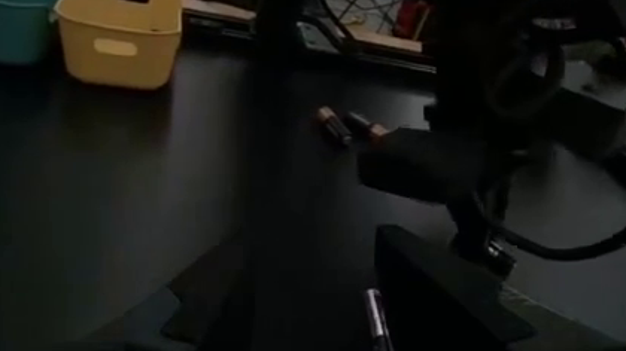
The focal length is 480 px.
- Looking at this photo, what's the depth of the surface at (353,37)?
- The camera is 24.7 inches from the surface at (353,37).
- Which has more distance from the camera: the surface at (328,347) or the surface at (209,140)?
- The surface at (209,140) sits farther back.
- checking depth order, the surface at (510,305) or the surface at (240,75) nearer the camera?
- The surface at (510,305).
